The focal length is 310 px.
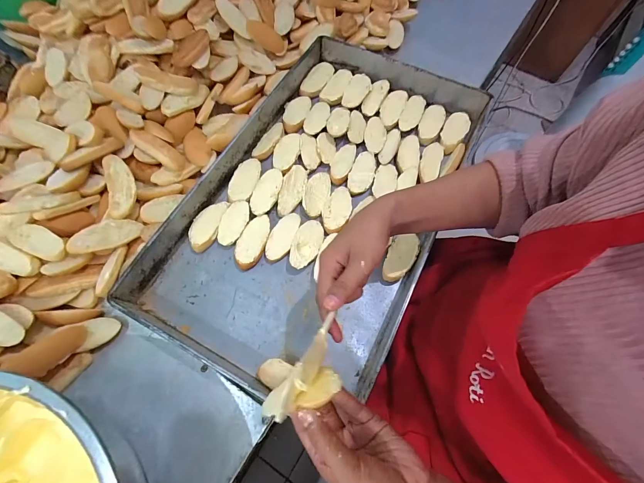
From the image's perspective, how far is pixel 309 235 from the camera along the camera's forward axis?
19.51 inches

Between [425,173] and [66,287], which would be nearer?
[66,287]

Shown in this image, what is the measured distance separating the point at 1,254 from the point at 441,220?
606 millimetres

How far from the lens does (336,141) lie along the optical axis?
1.928 feet

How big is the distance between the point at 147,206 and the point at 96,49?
36.2 centimetres

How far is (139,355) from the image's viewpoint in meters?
0.438

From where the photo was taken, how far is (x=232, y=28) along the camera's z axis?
662 mm

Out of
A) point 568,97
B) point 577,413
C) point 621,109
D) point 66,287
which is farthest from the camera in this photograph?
point 568,97

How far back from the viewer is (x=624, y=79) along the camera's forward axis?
86.1 cm

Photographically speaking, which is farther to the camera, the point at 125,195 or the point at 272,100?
the point at 272,100

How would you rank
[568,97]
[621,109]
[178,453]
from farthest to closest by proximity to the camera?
[568,97], [178,453], [621,109]

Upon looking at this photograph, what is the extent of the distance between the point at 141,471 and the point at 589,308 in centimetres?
50.8

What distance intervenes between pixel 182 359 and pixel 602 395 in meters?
0.451

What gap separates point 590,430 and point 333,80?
0.646m

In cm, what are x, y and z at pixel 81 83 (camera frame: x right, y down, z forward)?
(-44.9, -29.5, 57.5)

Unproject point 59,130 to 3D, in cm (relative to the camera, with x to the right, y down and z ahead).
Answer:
(-47.4, -20.1, 55.7)

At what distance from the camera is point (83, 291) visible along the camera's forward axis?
1.522 feet

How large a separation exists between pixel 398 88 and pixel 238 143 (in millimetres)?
344

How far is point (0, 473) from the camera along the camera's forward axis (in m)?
0.330

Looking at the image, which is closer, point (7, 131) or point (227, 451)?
point (227, 451)

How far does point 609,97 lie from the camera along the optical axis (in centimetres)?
27.0

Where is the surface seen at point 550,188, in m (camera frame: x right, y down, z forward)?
(0.245, -0.057, 0.329)

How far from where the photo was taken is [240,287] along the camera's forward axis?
1.587ft
